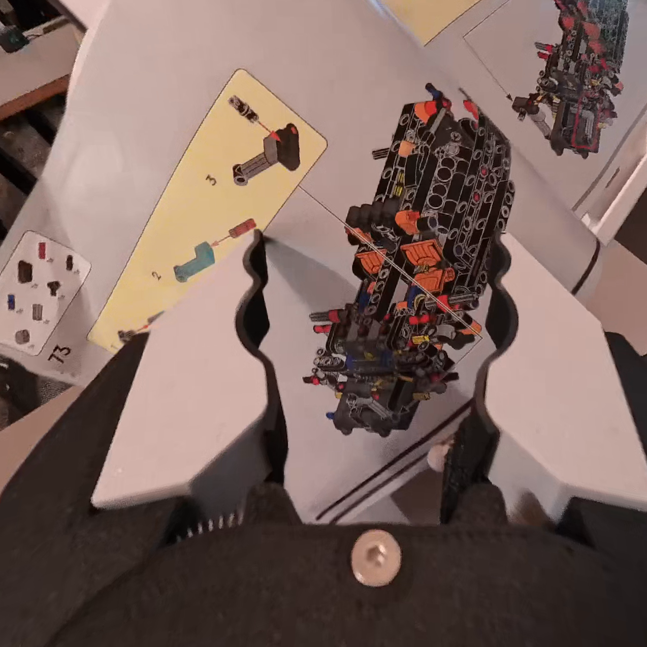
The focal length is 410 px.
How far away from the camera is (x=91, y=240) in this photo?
6.37 inches

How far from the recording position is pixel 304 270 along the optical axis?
0.152 m

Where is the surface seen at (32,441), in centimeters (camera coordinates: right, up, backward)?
(-28.4, -11.0, -47.5)

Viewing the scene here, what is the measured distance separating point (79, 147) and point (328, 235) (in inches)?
3.62

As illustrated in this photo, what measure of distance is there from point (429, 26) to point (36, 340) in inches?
8.20

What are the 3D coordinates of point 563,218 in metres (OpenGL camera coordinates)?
(0.095, 0.042, -0.145)

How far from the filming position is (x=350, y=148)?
0.135 metres

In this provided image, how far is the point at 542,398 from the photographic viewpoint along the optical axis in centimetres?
7.1

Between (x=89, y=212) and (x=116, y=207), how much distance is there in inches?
0.41

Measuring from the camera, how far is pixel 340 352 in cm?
16.5

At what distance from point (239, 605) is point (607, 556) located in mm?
45

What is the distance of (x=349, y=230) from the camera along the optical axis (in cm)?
14.4

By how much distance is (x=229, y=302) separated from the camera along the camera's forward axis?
0.332 ft

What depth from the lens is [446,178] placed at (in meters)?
0.137

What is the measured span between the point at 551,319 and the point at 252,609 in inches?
2.99

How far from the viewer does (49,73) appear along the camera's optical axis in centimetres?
120.8

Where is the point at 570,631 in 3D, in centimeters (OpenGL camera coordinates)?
(2.7, -3.2, -4.4)
